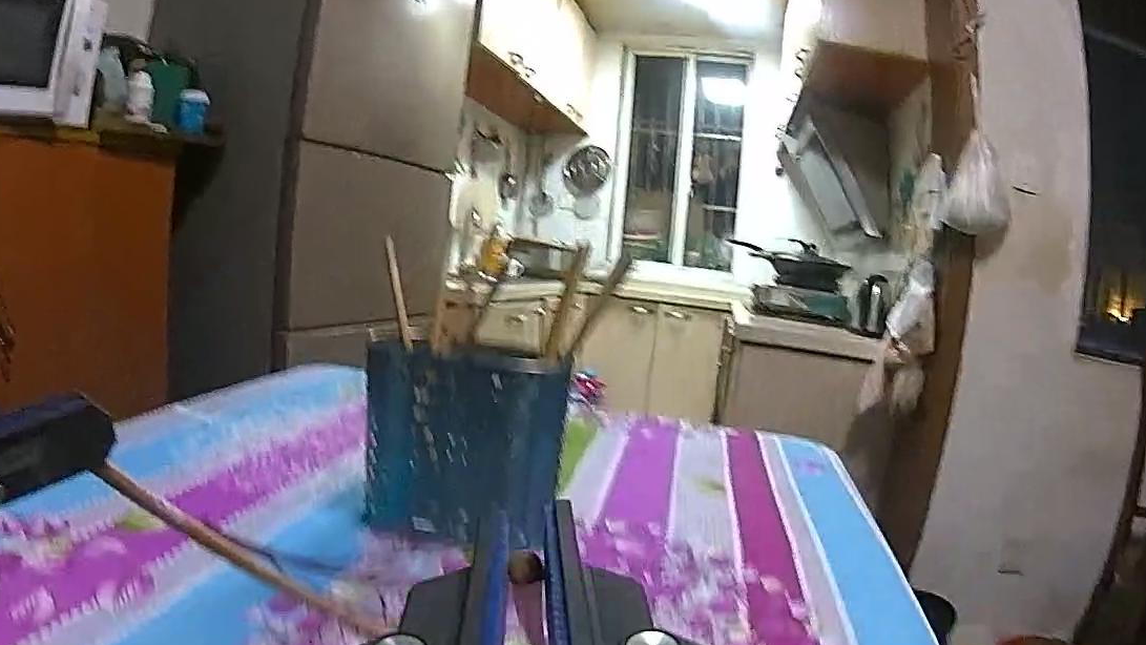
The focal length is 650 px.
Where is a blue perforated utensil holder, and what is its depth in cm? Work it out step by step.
Location: (461, 432)
Edge pixels: (368, 435), (558, 453)
Span in the image = sqrt((558 - 368)^2 + (453 - 435)^2) = 191 px
True span ≈ 13.6 cm
Depth = focal length * true span / span in the image = 650 * 13.6 / 191 = 46.3 cm
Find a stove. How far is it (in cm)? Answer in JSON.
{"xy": [806, 305], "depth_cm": 219.7}
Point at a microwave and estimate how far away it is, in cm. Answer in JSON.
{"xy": [18, 58], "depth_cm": 65.9}
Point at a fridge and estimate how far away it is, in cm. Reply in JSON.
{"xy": [321, 5], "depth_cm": 99.9}
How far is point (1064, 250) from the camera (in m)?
1.19
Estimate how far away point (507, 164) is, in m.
3.44
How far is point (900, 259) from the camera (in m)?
1.91
